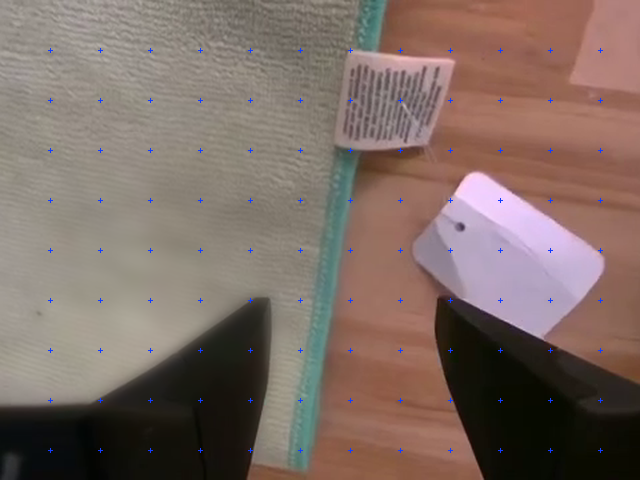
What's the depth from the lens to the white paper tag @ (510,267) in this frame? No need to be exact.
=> 13 cm.
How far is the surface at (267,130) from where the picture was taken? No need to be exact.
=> 13 cm.
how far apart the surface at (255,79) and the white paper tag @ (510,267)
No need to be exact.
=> 10 cm.
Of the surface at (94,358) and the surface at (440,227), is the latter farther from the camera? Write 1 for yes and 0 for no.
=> 0
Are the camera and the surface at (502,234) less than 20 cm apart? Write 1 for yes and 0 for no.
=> 1
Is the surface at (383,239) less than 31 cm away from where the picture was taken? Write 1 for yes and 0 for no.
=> 1
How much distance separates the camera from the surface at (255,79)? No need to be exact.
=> 13 cm.
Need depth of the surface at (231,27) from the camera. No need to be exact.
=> 12 cm.
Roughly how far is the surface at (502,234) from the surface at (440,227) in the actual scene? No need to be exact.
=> 2 cm.
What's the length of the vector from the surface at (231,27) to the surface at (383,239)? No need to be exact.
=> 8 cm.
